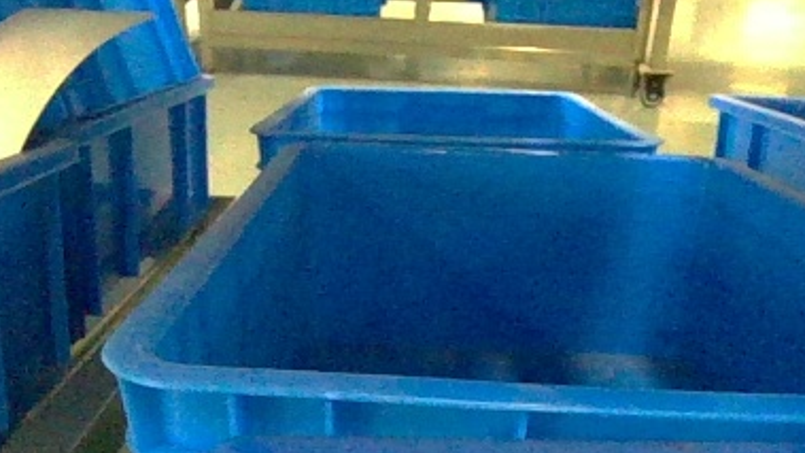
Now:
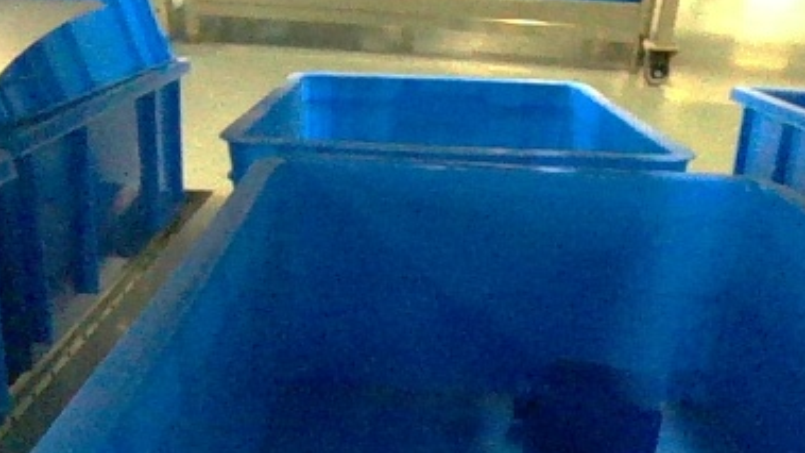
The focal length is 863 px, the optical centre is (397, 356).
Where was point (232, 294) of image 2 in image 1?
[269, 241]
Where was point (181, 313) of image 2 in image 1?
[235, 238]
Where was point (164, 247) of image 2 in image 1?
[193, 243]
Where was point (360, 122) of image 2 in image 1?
[369, 131]
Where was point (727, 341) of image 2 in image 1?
[694, 300]
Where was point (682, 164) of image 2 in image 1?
[651, 148]
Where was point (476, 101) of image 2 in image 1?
[476, 110]
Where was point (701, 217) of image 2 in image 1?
[668, 192]
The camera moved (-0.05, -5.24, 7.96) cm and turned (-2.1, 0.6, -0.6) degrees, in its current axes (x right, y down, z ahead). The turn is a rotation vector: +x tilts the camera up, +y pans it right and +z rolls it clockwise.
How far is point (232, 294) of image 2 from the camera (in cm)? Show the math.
In image 1: (269, 241)
Lens distortion: small
Corrected for the turn = (269, 241) rotated by (2.1, -0.6, 0.6) degrees = (260, 207)
Disparity in y = 207 - 294 = -87 px
Pixels from centre = 207 - 356 = -149 px
Depth = (focal length * move down - pixels from centre * move ahead) / disparity = (863 * (-5.24) - (-149) * 7.96) / (-87) = (-4522.12 - (-1186.04)) / (-87) = -3336.08 / (-87) = 38.3 cm
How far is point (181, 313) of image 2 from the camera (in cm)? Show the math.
In image 1: (235, 238)
Lens distortion: small
Corrected for the turn = (235, 238) rotated by (2.1, -0.6, 0.6) degrees = (226, 204)
Disparity in y = 204 - 313 = -109 px
Pixels from centre = 204 - 356 = -152 px
Depth = (focal length * move down - pixels from centre * move ahead) / disparity = (863 * (-5.24) - (-152) * 7.96) / (-109) = (-4522.12 - (-1209.92)) / (-109) = -3312.2 / (-109) = 30.4 cm
